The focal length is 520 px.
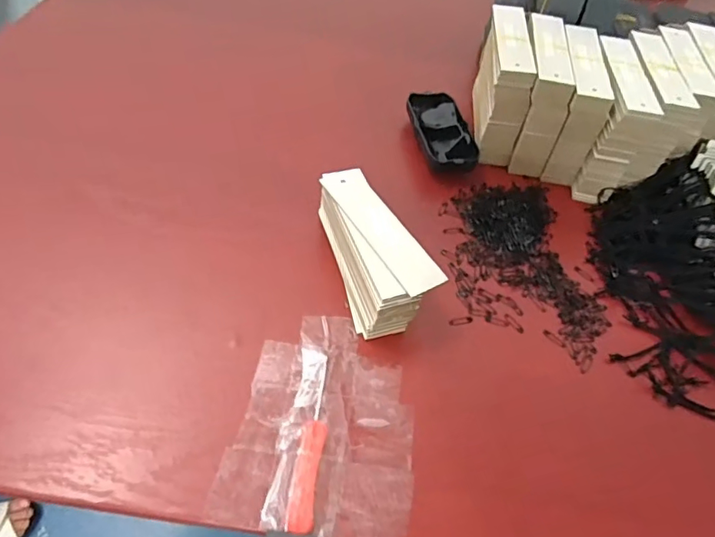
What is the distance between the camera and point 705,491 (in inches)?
13.54

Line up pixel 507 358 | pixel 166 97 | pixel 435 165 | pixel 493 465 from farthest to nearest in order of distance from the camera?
1. pixel 166 97
2. pixel 435 165
3. pixel 507 358
4. pixel 493 465

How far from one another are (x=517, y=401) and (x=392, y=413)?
3.64 inches

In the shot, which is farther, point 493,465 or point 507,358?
point 507,358

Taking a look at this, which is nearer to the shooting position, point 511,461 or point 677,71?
point 511,461

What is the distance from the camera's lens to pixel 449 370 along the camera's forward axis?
1.222ft

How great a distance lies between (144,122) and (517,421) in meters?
0.526

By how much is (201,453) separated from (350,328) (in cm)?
12.9

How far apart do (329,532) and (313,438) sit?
0.054 metres

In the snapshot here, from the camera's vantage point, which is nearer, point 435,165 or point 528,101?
point 528,101

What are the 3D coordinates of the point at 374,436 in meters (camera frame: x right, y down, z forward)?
(0.011, 0.108, 0.338)

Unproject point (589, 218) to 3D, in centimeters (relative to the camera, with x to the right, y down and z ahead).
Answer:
(22.1, -4.8, 48.5)

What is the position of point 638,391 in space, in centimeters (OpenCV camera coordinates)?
(20.8, 9.1, 37.9)

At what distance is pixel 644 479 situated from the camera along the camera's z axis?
1.138 ft

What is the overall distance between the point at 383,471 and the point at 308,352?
0.094m

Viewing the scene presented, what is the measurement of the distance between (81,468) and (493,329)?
28.7cm

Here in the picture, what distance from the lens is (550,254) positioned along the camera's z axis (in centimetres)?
45.1

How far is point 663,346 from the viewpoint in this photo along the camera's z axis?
39.6 centimetres

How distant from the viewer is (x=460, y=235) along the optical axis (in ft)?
1.490

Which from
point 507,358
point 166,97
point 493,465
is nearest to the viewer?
point 493,465

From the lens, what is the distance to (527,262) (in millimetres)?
441

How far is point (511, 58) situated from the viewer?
454 mm

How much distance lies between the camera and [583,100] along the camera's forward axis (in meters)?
0.440
